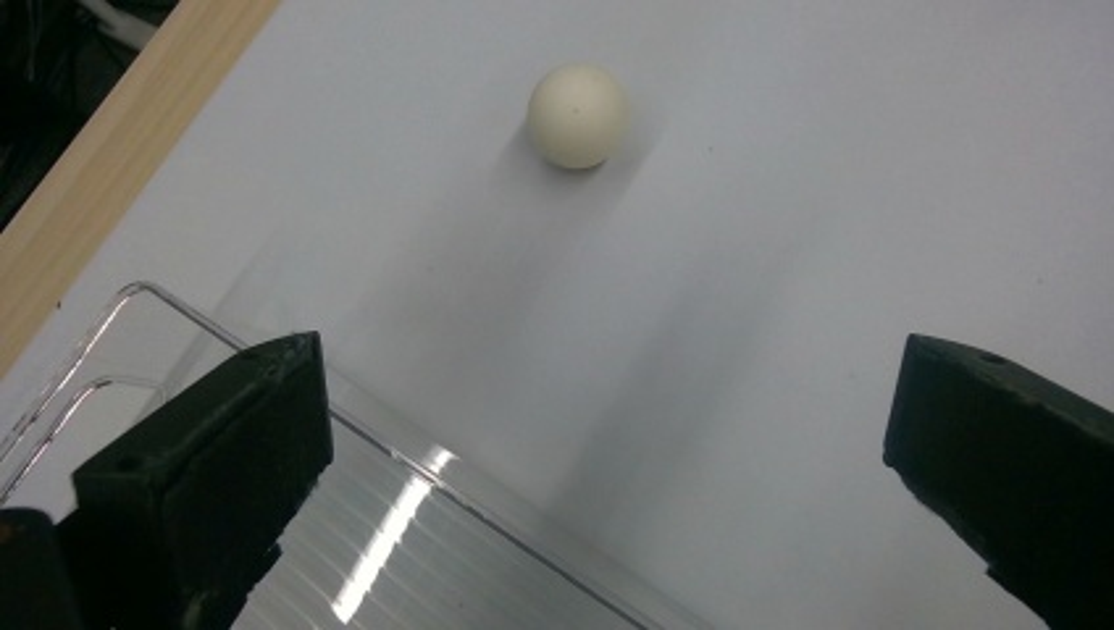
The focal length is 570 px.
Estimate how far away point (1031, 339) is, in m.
0.20
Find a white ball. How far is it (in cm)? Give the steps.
Position in the image: (579, 114)
Opposite edges: (554, 160), (600, 69)
Size in the image = √((600 − 554)² + (160 − 69)²) = 102 px
Actual size ≈ 3.9 cm
Distance = focal length × actual size / size in the image = 570 × 3.9 / 102 = 21.8 cm
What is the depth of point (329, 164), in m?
0.27
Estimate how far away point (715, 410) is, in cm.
21.3
